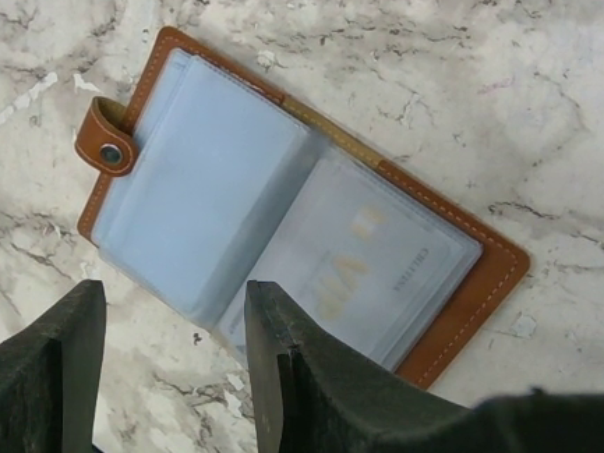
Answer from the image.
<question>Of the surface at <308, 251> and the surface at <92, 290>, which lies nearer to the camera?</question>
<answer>The surface at <92, 290>.</answer>
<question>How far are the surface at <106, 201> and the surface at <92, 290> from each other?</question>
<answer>129 millimeters.</answer>
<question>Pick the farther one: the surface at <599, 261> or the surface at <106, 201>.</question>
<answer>The surface at <106, 201>.</answer>
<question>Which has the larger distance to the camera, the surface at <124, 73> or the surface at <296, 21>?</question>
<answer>The surface at <124, 73>.</answer>
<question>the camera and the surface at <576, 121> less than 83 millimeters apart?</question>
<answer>No.</answer>
